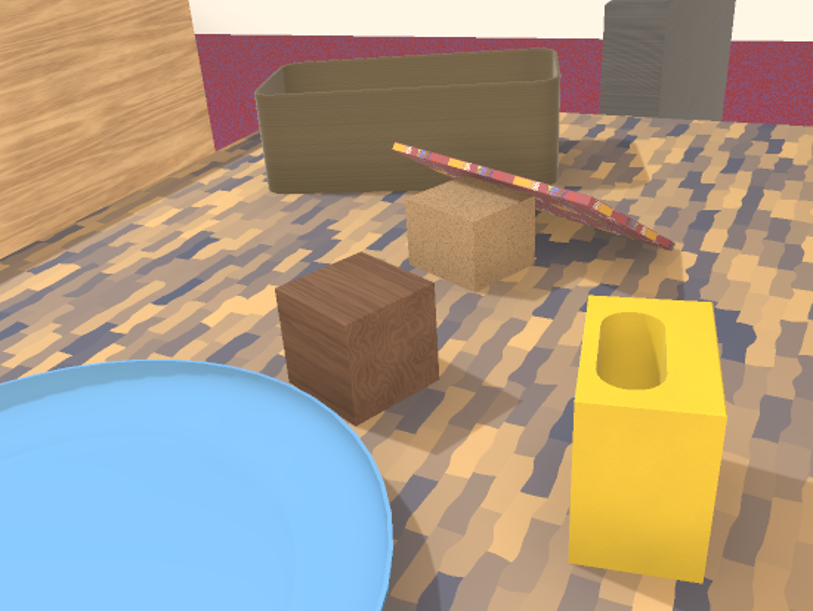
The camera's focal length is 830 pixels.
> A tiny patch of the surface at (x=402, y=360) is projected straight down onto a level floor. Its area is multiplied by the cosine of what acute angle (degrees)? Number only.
90
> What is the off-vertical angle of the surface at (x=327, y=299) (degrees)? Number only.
90
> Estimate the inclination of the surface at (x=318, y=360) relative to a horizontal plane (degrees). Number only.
90
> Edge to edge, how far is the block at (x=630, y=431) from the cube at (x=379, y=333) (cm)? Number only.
8.0
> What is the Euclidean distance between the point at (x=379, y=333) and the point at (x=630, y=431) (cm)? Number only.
13.7
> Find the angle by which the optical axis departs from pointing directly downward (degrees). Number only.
62
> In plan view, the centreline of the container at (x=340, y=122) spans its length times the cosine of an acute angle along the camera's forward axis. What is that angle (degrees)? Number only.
81
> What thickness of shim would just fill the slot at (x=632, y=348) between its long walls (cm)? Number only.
2.3
